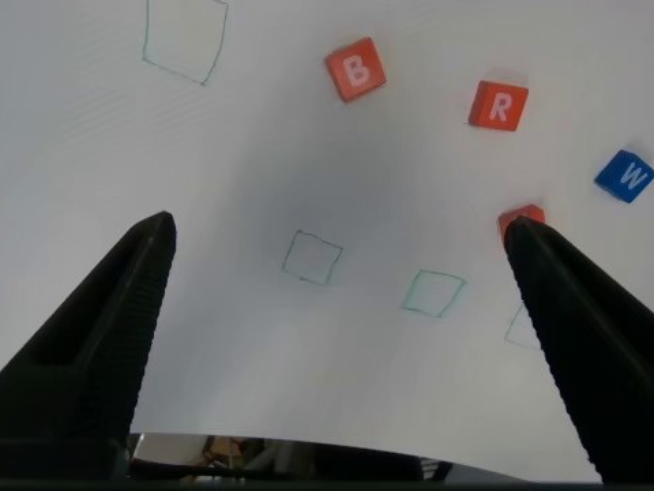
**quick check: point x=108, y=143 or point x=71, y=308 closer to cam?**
point x=71, y=308

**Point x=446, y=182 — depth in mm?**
about 339 mm

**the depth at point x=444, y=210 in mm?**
about 350 mm

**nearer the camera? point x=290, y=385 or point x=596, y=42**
point x=596, y=42

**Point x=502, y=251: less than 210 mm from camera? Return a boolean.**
false

